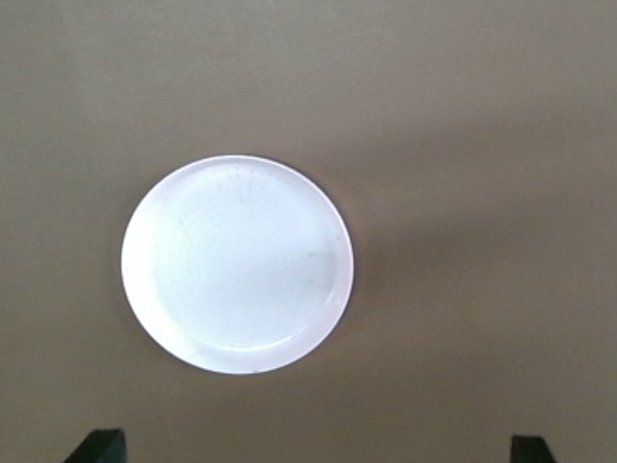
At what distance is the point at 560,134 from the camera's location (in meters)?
0.523

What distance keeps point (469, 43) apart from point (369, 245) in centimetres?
18.4

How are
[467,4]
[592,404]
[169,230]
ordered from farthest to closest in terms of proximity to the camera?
1. [592,404]
2. [169,230]
3. [467,4]

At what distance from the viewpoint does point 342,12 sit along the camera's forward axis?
50.3 centimetres

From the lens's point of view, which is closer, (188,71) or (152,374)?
(188,71)

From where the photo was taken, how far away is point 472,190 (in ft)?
1.758

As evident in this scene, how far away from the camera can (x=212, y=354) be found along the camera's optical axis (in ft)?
1.855

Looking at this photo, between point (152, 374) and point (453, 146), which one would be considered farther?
point (152, 374)

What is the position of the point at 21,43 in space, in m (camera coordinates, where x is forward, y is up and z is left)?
(0.514, 0.144, 0.218)

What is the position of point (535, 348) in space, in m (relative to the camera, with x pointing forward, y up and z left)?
(0.569, -0.105, -0.202)

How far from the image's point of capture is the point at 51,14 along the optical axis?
20.00 inches

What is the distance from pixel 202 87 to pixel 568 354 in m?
0.390

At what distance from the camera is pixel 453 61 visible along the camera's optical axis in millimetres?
511

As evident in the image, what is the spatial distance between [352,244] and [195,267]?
13.2 cm

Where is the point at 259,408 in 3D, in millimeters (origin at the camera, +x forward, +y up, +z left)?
(587, -155, 42)

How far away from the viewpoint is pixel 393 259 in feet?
1.810

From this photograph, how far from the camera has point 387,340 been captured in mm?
570

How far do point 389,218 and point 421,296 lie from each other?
75 millimetres

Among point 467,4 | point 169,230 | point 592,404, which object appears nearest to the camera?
point 467,4

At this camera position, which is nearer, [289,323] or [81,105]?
[81,105]

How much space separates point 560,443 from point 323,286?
27.0 cm

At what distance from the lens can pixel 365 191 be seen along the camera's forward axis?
0.538m

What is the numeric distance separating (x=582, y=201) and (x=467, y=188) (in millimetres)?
101
